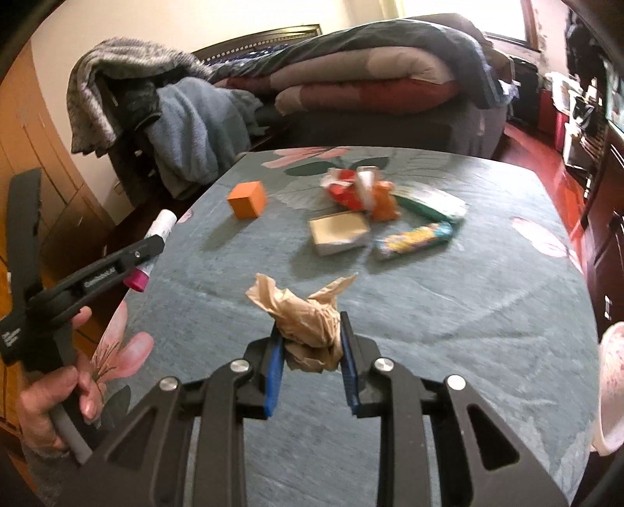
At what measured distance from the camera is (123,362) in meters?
0.20

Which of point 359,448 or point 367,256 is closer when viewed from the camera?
point 359,448

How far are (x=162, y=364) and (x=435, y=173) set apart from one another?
1.335 ft

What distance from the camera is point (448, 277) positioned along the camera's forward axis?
18.6 cm

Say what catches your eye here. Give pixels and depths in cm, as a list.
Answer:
- crumpled brown paper ball (308, 320): 9.6 cm
- orange cube (248, 200): 28.5 cm
- grey-green floral tablecloth (449, 312): 16.6 cm
- red-orange wrapper (359, 191): 23.2 cm
- green-white packet (433, 203): 23.1 cm
- small beige box (339, 234): 22.5 cm

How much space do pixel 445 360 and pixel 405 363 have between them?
0.03 m

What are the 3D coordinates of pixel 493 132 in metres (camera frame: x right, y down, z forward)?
(0.834, -0.582, 0.755)

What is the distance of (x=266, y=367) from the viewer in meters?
0.08

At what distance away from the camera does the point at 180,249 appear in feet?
1.00

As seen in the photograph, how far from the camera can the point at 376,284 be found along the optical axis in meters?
0.20

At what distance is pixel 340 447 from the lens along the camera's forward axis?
0.12m

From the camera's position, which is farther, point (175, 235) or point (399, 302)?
point (175, 235)

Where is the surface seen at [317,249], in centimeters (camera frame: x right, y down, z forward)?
(0.4, -1.0, 24.3)

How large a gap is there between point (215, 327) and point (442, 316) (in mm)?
199

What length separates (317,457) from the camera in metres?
0.12

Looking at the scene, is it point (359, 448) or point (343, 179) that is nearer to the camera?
point (359, 448)

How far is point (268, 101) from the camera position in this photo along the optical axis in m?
0.73

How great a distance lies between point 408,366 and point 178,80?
91.5 centimetres
